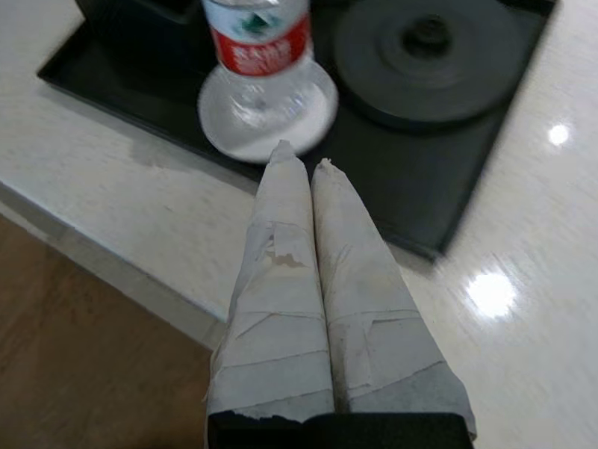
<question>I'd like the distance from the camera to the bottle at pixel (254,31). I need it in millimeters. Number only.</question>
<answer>250</answer>
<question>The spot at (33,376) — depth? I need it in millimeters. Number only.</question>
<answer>1090</answer>
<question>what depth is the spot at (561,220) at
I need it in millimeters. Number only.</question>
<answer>318</answer>
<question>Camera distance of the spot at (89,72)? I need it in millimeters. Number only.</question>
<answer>388</answer>
